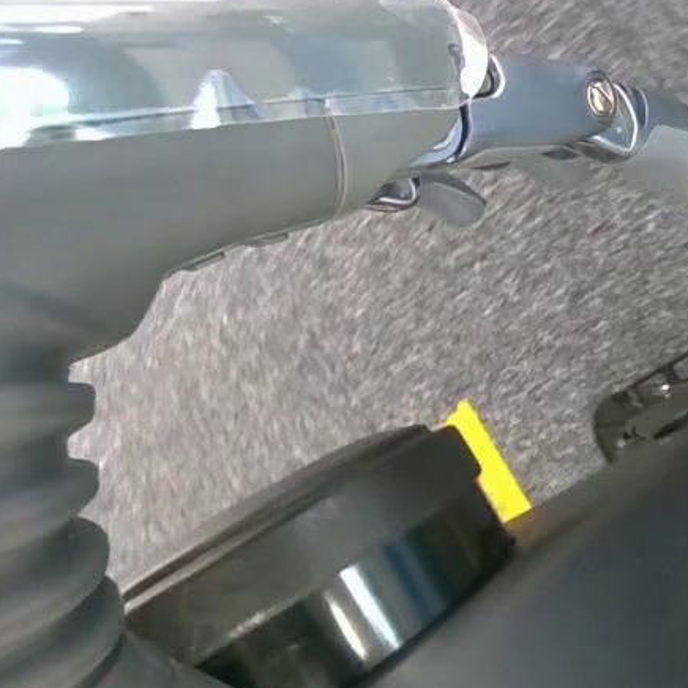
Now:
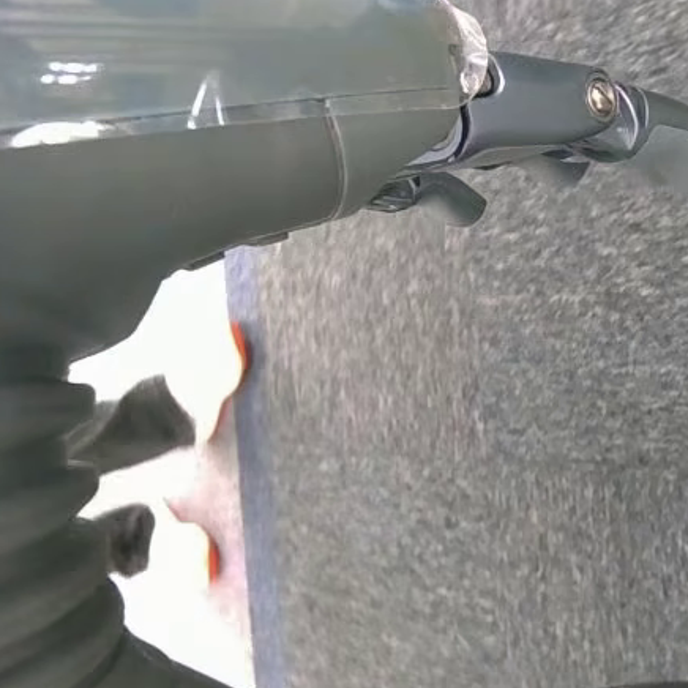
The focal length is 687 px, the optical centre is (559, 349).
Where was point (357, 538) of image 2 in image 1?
[160, 469]
